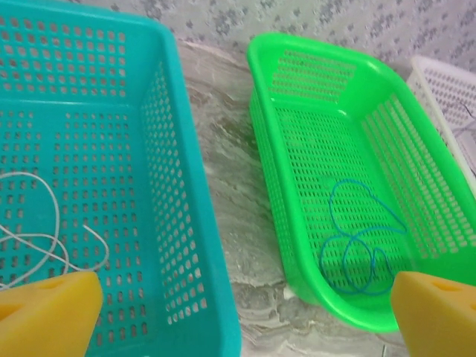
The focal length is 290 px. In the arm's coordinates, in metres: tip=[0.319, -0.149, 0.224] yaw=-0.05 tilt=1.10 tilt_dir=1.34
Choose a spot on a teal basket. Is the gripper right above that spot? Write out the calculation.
Teal basket: pixel (97, 120)
Spot straight below the gripper: (171, 345)
Error right in the image: about -0.119 m
Error up in the image: about 0.230 m
Image right, in the arm's axes = (cos(yaw), sin(yaw)) = (cos(-0.05), sin(-0.05)) = (0.999, -0.050)
Image up, in the arm's axes = (-sin(yaw), cos(yaw)) = (0.050, 0.999)
Move = error right * image right + error up * image up = -0.119 * (0.999, -0.050) + 0.230 * (0.050, 0.999) = (-0.107, 0.236) m
Target = tip + move = (0.319, -0.149) + (-0.107, 0.236) = (0.212, 0.087) m
Length of the move = sqrt((-0.107)^2 + 0.236^2) = 0.259 m
Lined up (within 0.02 m)? 0.259 >= 0.02, so no
